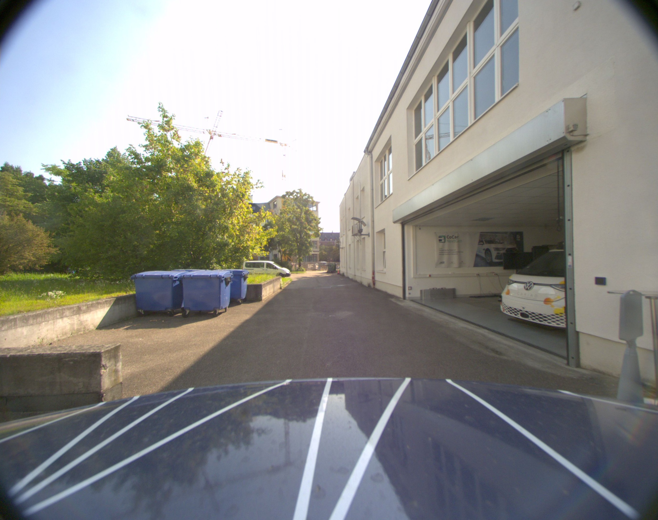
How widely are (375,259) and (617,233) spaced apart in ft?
35.7

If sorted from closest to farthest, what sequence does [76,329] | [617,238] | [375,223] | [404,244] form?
1. [617,238]
2. [76,329]
3. [404,244]
4. [375,223]

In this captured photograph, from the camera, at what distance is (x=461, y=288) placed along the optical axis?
9.70m

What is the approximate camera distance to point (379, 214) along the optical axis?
12681 mm

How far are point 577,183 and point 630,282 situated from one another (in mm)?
1416

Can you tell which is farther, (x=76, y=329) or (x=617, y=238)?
(x=76, y=329)

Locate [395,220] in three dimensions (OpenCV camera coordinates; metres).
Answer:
(2.59, -1.69, 9.22)

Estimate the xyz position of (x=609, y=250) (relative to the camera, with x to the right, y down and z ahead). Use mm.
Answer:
(3469, -149, 2871)

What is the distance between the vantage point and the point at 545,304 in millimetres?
4726

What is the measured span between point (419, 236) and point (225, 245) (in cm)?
917

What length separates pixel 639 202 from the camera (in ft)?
8.50

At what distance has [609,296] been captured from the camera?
2870 mm

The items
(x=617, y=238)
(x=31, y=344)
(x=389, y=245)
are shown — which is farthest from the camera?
(x=389, y=245)

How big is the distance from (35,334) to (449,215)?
9.81m

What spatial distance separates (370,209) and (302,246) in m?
25.5

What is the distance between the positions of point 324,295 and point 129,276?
8.75 m

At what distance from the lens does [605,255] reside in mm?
2909

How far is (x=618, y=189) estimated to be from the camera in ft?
9.09

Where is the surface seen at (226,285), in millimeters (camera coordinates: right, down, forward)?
(-3182, 702, 7102)

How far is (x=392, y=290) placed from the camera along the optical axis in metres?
10.9

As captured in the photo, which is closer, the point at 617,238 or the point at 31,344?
the point at 617,238

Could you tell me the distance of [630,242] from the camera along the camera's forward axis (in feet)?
8.77
